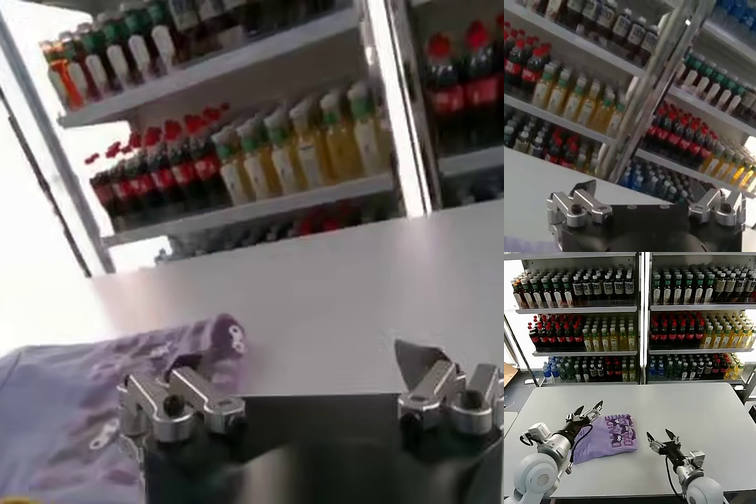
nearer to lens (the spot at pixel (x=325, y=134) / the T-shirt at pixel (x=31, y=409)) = T-shirt at pixel (x=31, y=409)
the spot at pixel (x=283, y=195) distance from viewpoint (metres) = 1.131
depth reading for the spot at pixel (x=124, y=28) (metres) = 1.150
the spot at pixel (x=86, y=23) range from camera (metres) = 1.190
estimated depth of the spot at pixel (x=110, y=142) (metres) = 1.856
